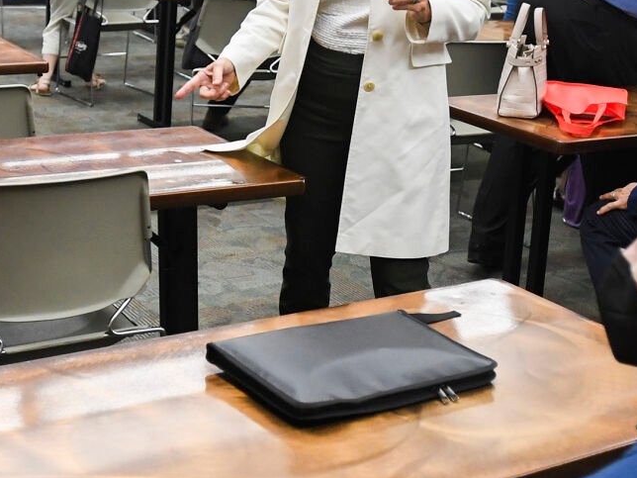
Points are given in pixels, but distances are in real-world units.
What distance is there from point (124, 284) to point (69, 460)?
119cm

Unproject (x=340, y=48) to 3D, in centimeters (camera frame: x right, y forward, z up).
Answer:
(5, 290, 45)

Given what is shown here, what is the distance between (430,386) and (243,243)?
3051 millimetres

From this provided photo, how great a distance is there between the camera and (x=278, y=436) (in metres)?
1.51

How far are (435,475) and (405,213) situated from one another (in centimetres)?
152

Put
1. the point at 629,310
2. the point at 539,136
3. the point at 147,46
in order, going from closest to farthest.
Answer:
the point at 629,310 < the point at 539,136 < the point at 147,46

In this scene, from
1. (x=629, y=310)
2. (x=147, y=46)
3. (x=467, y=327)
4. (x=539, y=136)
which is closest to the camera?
(x=629, y=310)

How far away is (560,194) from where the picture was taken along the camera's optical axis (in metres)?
5.41

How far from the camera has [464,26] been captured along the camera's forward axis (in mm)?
2818

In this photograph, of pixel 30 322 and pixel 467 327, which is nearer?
pixel 467 327

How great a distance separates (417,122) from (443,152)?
0.12 metres

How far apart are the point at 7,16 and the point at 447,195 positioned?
8.15m

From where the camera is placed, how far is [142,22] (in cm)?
677

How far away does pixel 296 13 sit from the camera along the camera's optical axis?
288 centimetres

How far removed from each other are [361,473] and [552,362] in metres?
0.49

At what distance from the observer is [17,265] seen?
241cm

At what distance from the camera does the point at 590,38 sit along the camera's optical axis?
3.92 meters

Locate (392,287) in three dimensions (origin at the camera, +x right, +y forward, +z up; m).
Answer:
(0.18, 3.09, -0.12)

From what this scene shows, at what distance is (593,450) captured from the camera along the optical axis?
1564 millimetres

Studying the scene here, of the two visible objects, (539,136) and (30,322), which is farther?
(539,136)

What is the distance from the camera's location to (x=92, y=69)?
20.1ft

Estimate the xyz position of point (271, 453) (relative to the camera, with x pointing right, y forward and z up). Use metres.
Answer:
(-0.06, 1.47, -0.26)

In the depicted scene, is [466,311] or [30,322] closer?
[466,311]
